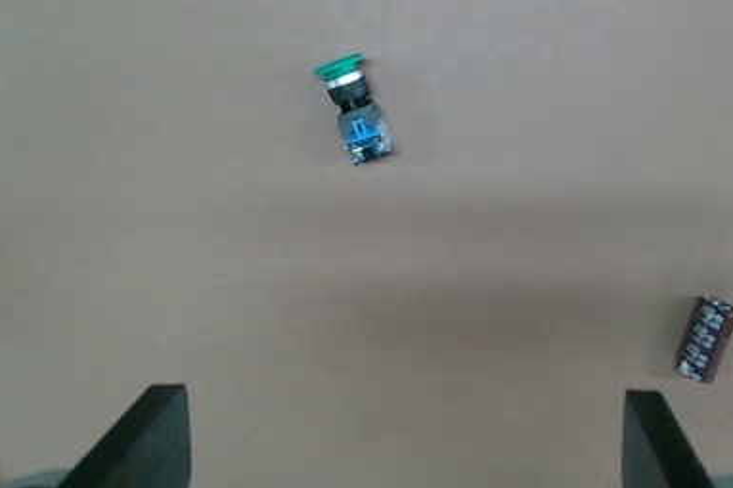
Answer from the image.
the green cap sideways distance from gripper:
8.2 centimeters left
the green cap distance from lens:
55.1 centimeters
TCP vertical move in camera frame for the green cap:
up
